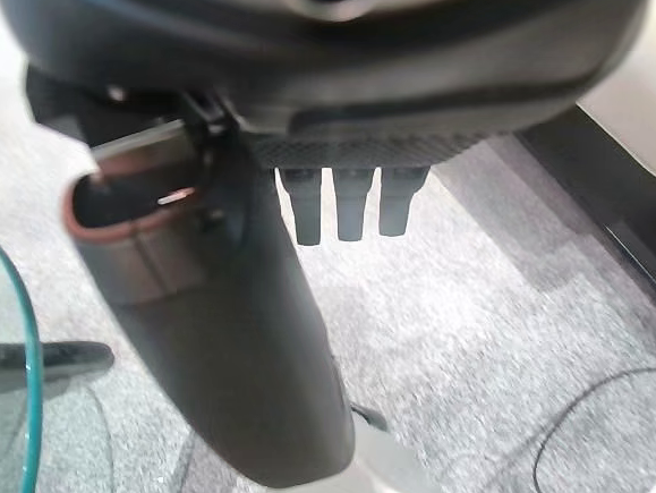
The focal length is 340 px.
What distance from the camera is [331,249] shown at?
1.995 feet

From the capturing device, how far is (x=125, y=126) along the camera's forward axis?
2.19 inches

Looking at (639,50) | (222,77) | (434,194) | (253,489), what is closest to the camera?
(222,77)

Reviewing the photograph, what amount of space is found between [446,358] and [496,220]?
0.843ft

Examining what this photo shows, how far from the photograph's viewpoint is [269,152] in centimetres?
7.0

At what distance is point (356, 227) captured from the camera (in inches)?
5.69

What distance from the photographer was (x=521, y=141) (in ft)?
2.150

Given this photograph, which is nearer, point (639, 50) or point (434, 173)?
point (639, 50)

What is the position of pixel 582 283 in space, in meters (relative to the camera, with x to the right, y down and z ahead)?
(0.416, 0.062, 0.566)

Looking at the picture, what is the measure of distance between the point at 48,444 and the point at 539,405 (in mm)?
787

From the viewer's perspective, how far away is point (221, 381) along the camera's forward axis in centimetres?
6.9

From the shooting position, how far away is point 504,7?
45 millimetres

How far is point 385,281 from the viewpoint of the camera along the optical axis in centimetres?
58.5

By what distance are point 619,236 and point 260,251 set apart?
71.3cm

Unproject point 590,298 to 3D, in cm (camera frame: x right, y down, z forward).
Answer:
(42.4, 8.5, 55.9)

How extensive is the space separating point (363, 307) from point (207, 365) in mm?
519

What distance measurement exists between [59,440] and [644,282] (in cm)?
98.9

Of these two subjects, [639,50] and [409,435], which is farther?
[409,435]

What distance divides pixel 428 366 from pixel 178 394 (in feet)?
1.740

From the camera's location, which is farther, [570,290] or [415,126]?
[570,290]

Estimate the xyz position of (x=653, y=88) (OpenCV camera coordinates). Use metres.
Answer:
(0.346, -0.168, 0.375)

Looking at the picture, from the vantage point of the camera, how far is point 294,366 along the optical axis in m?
0.074

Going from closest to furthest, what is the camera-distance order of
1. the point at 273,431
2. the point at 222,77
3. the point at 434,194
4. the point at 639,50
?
the point at 222,77
the point at 273,431
the point at 639,50
the point at 434,194
